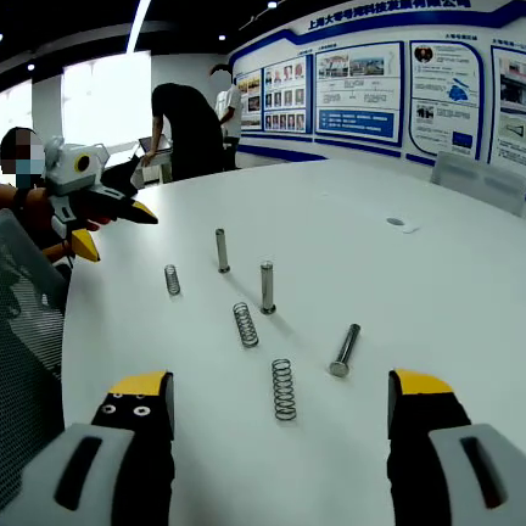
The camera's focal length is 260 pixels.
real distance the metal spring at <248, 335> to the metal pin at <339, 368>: 9.1 cm
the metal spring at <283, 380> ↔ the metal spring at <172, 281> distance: 19.4 cm
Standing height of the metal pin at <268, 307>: 5.7 cm
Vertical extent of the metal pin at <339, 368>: 1.5 cm
